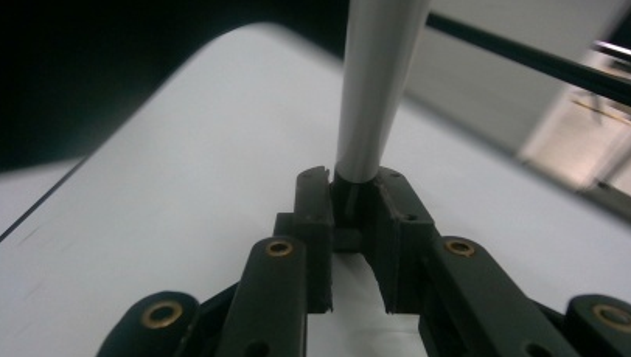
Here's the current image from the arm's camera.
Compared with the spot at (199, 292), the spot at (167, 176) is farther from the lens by 30 millimetres.
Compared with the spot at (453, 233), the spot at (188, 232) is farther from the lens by 32 millimetres.
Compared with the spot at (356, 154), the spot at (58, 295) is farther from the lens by 66 millimetres.
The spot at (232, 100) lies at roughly 163 millimetres from the camera.
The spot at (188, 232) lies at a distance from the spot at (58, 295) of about 67 millimetres.
